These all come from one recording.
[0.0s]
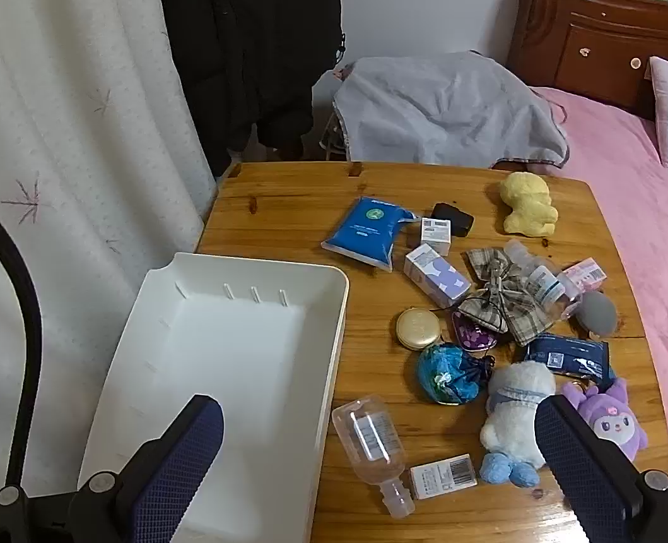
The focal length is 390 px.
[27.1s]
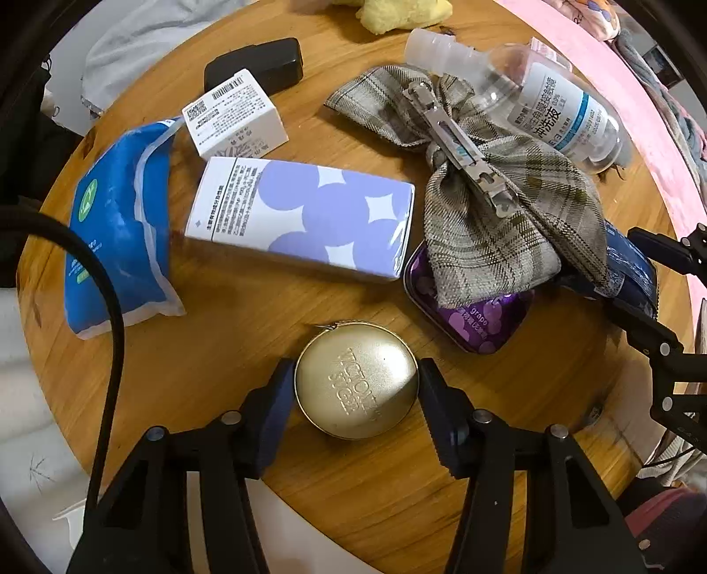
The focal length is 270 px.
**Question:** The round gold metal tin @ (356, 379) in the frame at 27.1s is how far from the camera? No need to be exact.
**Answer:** 116mm

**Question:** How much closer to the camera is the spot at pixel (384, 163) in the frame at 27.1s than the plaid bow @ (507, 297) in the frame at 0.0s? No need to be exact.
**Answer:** 307mm

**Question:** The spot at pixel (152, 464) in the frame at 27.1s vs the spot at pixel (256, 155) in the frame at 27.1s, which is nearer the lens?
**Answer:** The spot at pixel (152, 464) in the frame at 27.1s

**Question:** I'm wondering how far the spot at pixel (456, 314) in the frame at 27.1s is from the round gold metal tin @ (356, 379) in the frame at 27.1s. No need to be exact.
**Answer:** 57mm

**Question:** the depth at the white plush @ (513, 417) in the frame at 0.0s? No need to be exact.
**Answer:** 333mm

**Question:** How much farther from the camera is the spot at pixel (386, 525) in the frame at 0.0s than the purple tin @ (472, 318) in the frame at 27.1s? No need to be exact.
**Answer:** 210mm

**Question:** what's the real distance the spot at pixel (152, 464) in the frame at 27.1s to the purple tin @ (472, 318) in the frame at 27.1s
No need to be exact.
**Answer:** 142mm

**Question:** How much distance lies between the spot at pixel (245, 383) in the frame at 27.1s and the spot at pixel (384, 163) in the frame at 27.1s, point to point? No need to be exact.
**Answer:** 148mm

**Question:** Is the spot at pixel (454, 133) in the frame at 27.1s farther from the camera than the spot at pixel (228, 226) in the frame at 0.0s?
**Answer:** No

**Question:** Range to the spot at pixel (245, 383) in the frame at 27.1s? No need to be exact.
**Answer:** 138mm

